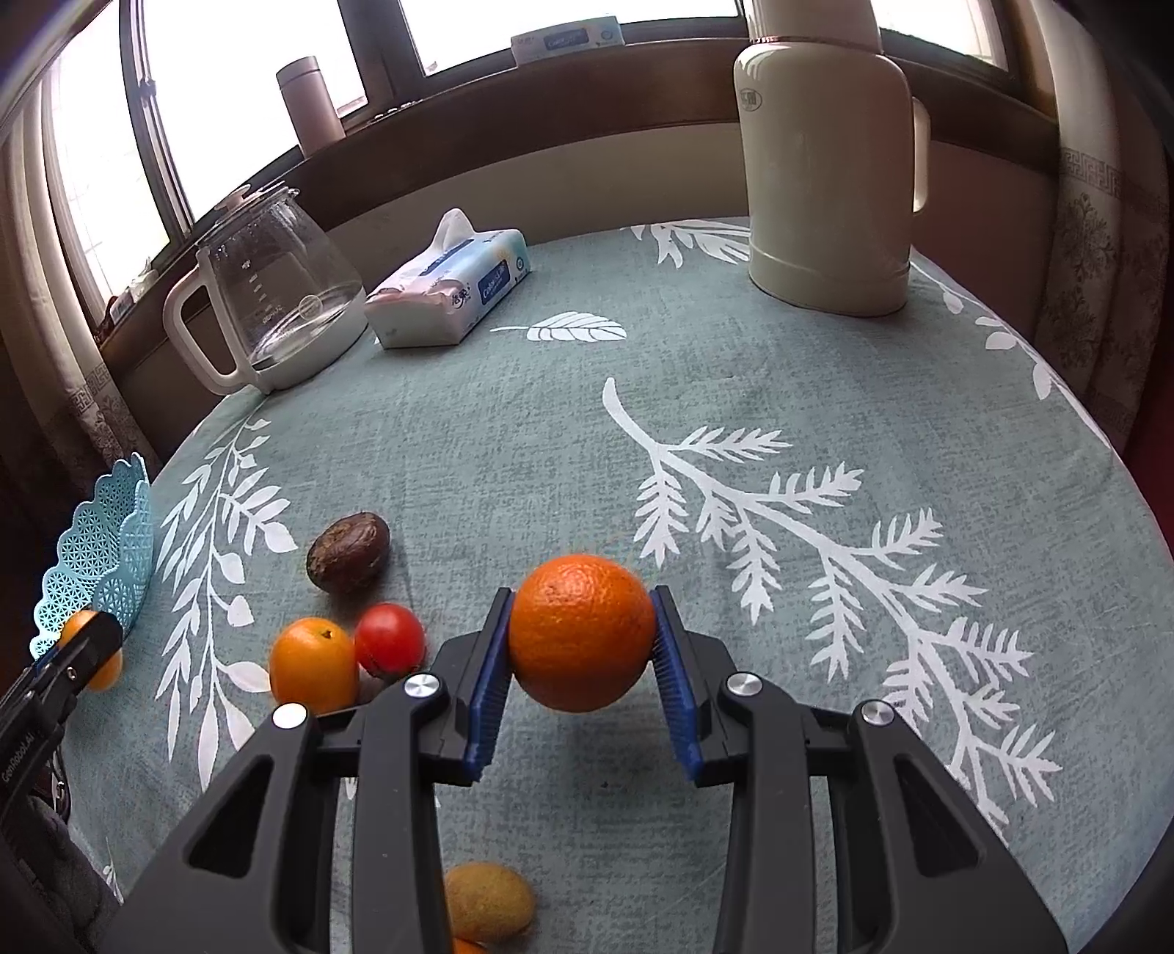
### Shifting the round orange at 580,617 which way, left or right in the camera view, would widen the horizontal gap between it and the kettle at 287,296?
Right

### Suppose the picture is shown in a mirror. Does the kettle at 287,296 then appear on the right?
Yes

